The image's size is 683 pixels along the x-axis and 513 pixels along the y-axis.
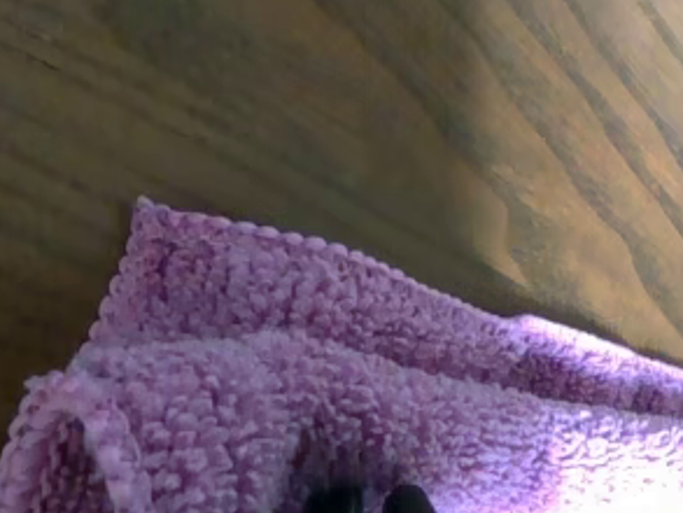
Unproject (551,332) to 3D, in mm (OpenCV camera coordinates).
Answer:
(41, 15, 146)

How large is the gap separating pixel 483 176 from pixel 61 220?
72 millimetres

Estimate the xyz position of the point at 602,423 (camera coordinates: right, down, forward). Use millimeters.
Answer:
(52, 33, 149)

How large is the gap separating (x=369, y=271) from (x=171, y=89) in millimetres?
40

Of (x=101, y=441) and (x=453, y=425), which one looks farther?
(x=453, y=425)

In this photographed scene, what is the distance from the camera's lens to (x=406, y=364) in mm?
118

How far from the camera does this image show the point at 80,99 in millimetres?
88

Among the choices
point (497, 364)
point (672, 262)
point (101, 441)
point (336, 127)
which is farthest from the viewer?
point (672, 262)

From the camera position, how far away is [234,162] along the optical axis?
101mm

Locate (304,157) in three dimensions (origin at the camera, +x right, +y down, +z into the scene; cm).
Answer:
(-0.5, -1.4, 10.8)

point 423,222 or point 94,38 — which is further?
point 423,222

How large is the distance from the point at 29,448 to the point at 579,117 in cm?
11.2

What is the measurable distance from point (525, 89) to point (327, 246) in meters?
0.051

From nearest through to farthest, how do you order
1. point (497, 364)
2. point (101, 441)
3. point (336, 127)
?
point (101, 441) < point (336, 127) < point (497, 364)

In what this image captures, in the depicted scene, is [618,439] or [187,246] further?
[618,439]

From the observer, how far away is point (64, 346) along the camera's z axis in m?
0.091

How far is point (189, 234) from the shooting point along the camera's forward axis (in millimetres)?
97

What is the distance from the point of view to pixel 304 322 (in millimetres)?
106

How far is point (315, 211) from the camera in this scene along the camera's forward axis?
0.111 m

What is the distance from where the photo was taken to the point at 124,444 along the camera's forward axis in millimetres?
79

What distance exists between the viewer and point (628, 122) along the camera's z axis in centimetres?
15.6

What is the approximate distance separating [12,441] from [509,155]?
92 millimetres

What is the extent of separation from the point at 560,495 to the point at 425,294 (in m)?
0.052
